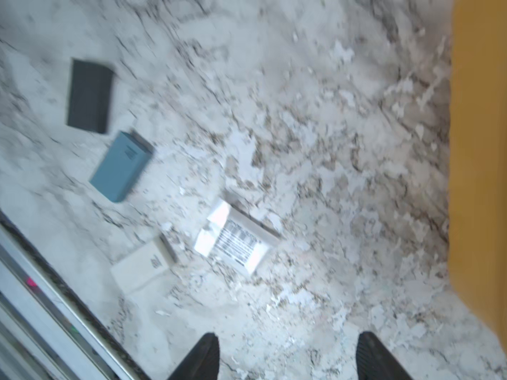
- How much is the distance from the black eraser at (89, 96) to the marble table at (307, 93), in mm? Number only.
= 155
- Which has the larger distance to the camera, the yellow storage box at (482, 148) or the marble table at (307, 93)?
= marble table
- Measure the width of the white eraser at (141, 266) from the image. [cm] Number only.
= 2.4
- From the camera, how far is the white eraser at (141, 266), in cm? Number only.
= 18.2
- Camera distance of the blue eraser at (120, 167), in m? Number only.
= 0.173
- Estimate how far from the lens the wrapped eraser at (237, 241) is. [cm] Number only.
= 17.0
